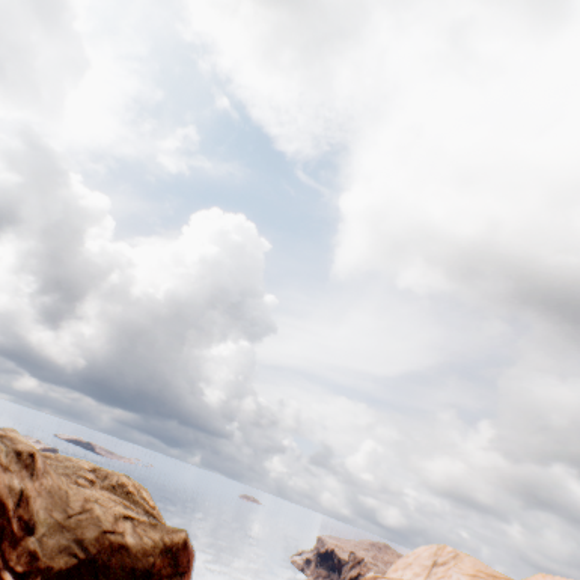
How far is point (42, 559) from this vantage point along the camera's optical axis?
10.0m

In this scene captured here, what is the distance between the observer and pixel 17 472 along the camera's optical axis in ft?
39.1

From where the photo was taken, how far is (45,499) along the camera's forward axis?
11.9 metres

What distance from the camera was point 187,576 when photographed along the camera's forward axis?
12484 millimetres

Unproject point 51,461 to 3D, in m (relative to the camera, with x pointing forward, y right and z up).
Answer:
(16.36, -8.65, -6.19)

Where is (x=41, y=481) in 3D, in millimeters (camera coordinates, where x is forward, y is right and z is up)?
(12477, -6911, -5277)

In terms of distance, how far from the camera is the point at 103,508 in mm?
12820

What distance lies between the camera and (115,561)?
11.0 meters

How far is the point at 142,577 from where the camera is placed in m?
11.1

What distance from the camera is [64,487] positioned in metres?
13.2

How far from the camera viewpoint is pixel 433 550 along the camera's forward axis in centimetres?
7103
